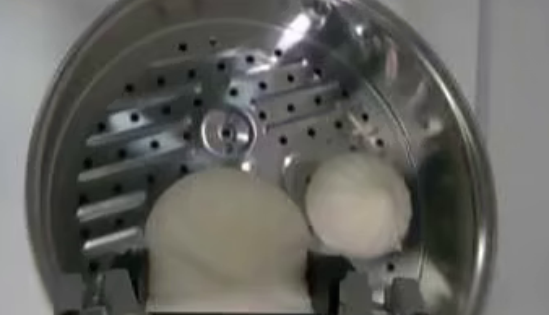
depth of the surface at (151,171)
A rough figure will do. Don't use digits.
Three hundred seventy-three millimetres
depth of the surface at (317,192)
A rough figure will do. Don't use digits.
Three hundred eighty-four millimetres
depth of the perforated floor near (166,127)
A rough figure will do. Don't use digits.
Three hundred eighty-three millimetres
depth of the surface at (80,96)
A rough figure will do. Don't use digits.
Three hundred fifty millimetres
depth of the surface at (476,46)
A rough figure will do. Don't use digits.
Six hundred eighty-five millimetres
